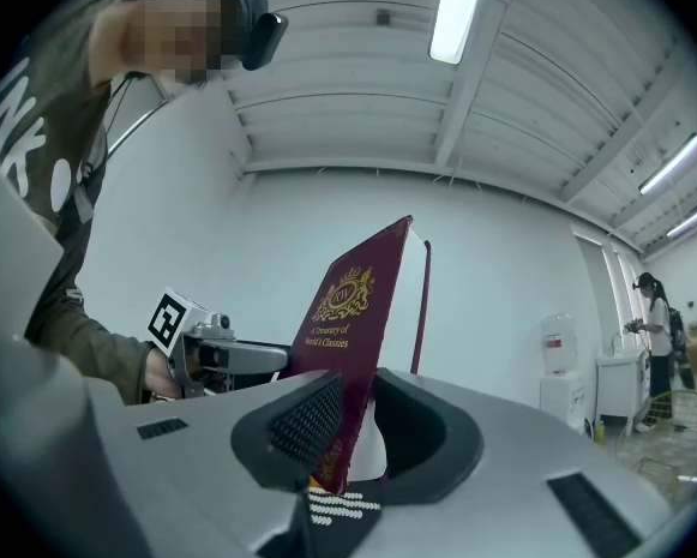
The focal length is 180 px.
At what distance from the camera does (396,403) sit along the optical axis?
0.078m

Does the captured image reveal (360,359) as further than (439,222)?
No

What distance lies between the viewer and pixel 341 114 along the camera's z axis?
3.949ft

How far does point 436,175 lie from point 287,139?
1.489 metres

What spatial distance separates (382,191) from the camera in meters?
1.527

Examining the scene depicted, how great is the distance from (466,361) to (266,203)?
2.064 m

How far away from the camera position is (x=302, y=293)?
4.067 ft

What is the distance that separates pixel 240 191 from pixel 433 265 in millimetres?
1879

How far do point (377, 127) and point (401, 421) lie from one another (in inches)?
72.88

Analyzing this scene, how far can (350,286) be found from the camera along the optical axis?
147 millimetres

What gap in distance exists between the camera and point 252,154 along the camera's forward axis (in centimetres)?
153.7

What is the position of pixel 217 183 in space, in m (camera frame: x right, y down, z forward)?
(-1.147, -0.833, 1.291)

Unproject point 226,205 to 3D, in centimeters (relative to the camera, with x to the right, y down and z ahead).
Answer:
(-114.8, -68.2, 146.1)

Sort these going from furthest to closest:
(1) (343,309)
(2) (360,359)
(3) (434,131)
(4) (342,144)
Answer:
(4) (342,144), (3) (434,131), (1) (343,309), (2) (360,359)

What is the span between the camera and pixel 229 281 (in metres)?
1.299

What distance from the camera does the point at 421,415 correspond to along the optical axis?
0.062m

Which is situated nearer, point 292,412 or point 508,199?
point 292,412

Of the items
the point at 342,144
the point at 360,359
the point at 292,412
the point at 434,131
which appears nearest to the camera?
the point at 292,412

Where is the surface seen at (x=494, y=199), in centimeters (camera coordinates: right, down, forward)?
(152.9, -84.5, 148.6)

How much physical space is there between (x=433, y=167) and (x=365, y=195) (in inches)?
27.17

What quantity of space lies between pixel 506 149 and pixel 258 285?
2533 millimetres

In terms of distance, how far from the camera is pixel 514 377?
932 mm

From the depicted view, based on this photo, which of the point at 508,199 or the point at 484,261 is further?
the point at 508,199
